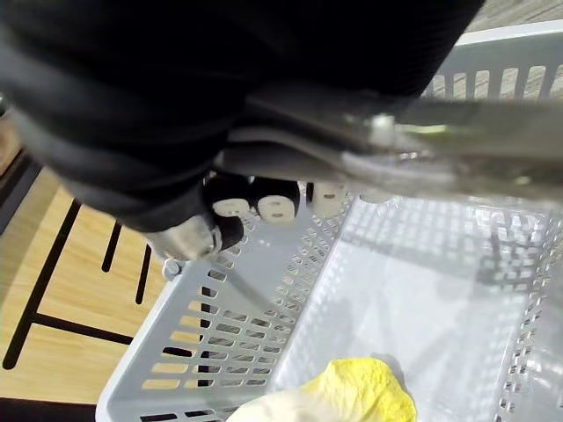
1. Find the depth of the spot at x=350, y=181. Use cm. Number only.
7.4
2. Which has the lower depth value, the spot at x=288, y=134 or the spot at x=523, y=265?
spot at x=288, y=134
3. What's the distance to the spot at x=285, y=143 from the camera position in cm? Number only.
7.0
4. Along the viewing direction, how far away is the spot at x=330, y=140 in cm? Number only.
6.6
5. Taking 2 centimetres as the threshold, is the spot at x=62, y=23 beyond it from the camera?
yes
